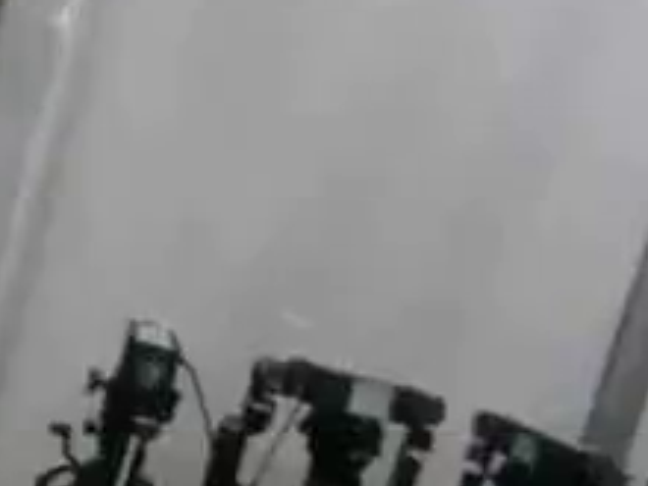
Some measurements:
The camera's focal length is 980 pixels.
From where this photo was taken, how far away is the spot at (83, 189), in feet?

I'd say 5.0 ft.

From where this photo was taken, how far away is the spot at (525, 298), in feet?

I'd say 5.7 ft.

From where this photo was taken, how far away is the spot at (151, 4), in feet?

I'd say 5.1 ft.

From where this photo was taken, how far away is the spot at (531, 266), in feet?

I'd say 5.7 ft.

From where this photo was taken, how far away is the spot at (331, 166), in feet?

I'd say 5.4 ft.

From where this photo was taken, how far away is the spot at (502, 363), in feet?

I'd say 5.7 ft.

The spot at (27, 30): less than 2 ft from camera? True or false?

false

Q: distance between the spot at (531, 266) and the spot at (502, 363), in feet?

That's roughly 0.6 ft.

